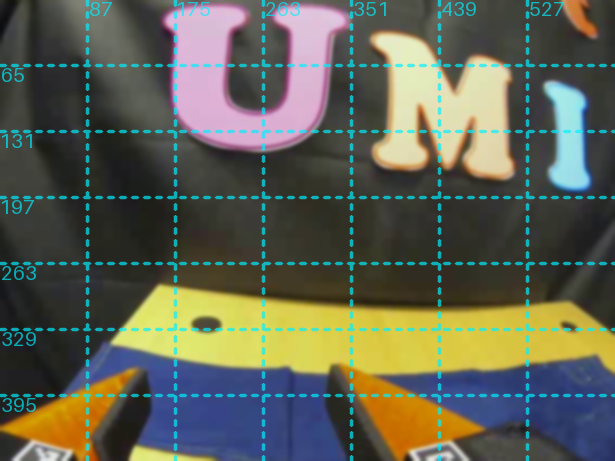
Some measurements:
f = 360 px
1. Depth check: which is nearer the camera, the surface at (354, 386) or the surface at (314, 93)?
The surface at (354, 386) is closer.
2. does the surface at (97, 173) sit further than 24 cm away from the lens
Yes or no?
Yes
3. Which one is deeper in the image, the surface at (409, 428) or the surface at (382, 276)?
The surface at (382, 276), by depth.
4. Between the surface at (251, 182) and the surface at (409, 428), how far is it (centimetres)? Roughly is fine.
Somewhere around 48 cm.
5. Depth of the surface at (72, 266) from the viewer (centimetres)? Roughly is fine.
Estimated at 51 cm.
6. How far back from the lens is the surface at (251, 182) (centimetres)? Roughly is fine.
Roughly 53 cm from the viewpoint.
